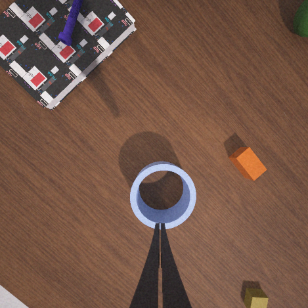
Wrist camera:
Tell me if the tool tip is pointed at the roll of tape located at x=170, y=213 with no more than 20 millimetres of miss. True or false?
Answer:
false
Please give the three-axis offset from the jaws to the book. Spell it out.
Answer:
left: one hundred seventy millimetres, up: two hundred thirteen millimetres and forward: ninety-seven millimetres
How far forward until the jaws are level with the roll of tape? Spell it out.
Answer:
ninety-nine millimetres
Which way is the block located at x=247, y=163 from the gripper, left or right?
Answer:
right
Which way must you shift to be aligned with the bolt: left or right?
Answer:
left
